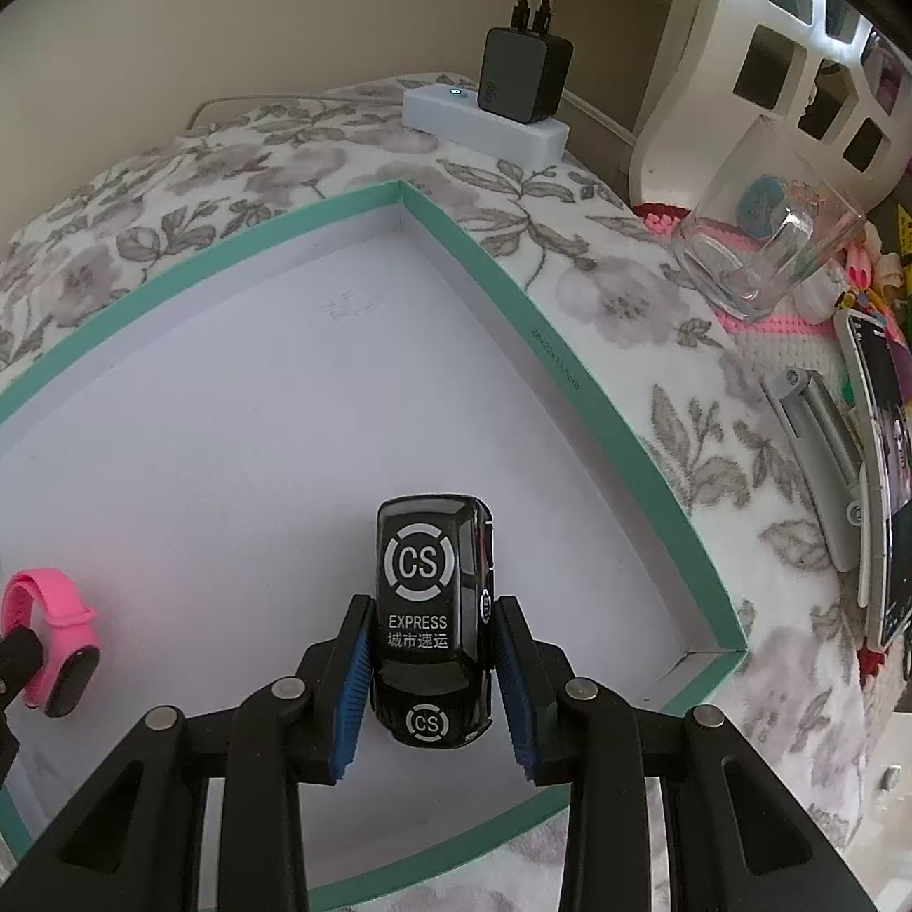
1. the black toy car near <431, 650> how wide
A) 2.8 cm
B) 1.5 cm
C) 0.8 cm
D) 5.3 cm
A) 2.8 cm
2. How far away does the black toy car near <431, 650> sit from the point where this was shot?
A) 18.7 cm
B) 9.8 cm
B) 9.8 cm
